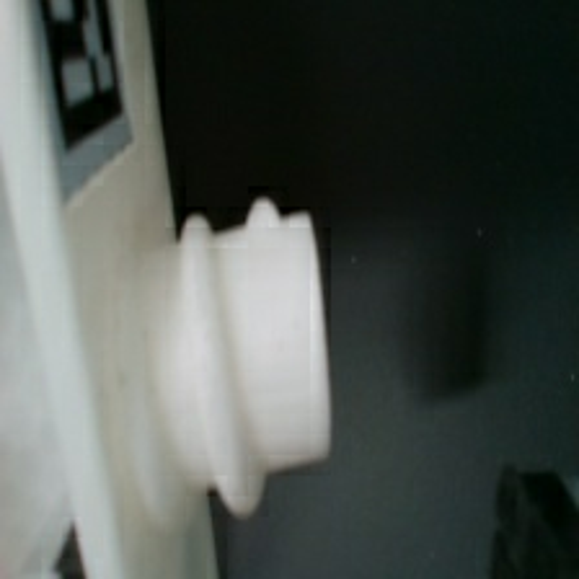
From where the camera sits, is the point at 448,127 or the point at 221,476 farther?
the point at 448,127

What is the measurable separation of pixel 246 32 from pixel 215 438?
5.0 cm

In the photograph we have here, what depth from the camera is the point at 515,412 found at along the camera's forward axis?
0.103 metres

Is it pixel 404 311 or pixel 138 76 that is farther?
pixel 404 311

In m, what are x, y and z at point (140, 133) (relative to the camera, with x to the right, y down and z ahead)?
(-0.026, -0.014, 0.069)

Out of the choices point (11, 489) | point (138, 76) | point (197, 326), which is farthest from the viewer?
point (11, 489)

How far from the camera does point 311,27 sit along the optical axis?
0.082m

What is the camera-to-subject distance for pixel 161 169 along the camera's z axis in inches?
3.15

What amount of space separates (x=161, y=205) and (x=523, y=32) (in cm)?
7.6

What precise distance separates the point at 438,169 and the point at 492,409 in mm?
39

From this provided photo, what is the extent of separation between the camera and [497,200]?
0.301ft

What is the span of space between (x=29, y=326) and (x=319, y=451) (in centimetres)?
6.5

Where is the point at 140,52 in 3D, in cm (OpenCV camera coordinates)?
(-2.8, -2.4, 7.4)

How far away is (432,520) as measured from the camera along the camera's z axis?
4.20 inches

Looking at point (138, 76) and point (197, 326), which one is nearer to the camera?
point (197, 326)

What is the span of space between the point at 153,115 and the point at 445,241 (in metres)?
0.064

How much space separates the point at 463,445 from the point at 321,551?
0.128 ft

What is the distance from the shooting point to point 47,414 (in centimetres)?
8.9

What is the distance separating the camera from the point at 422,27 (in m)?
0.084

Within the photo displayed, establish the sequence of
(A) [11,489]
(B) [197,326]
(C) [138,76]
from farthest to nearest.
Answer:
(A) [11,489] → (C) [138,76] → (B) [197,326]

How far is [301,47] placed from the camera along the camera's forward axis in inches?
3.26

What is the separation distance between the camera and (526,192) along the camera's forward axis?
0.301ft

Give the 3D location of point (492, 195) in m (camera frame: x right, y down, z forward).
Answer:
(0.044, -0.011, 0.091)
